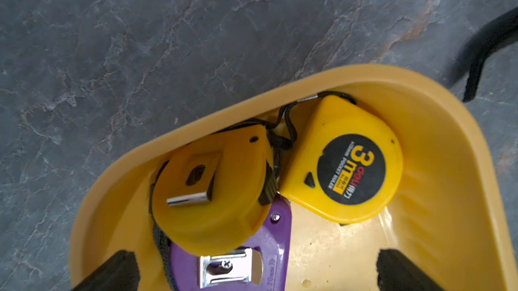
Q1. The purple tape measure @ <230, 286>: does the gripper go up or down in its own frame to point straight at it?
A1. Down.

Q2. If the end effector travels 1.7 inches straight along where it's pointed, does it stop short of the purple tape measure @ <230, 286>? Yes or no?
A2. No.

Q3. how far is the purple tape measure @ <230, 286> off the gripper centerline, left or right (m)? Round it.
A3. 0.01 metres to the left.

